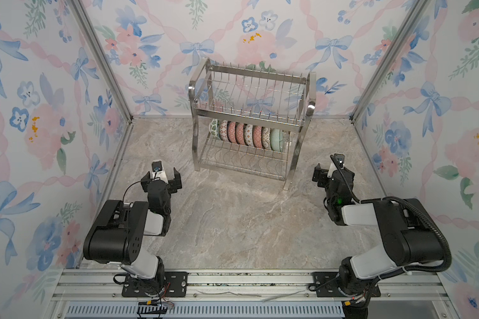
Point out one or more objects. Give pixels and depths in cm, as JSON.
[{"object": "green leaf pattern bowl", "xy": [214, 127], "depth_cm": 102.5}, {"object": "blue triangle pattern bowl", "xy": [224, 133], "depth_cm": 102.5}, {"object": "black floral bowl", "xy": [257, 133], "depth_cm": 100.1}, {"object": "maroon patterned white bowl", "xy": [266, 131], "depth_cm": 100.7}, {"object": "black floral bowl", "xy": [231, 128], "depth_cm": 101.9}]
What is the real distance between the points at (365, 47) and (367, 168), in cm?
51.5
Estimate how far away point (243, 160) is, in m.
1.058
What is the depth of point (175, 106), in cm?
122.0
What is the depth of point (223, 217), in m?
0.901
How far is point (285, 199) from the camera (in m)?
0.947
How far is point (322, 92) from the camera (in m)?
1.155
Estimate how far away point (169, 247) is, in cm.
82.7
